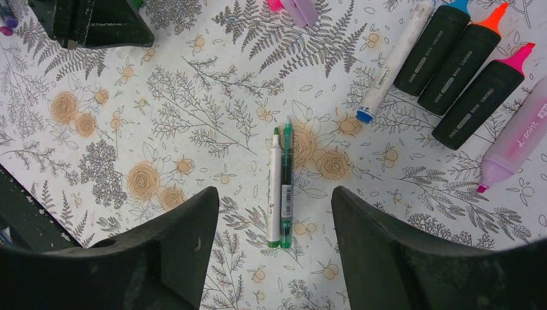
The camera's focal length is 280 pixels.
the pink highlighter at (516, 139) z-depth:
8.4 inches
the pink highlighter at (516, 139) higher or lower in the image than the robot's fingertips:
higher
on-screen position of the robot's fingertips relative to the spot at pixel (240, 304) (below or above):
above
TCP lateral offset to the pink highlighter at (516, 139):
right 7.3 inches
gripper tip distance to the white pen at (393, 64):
6.5 inches
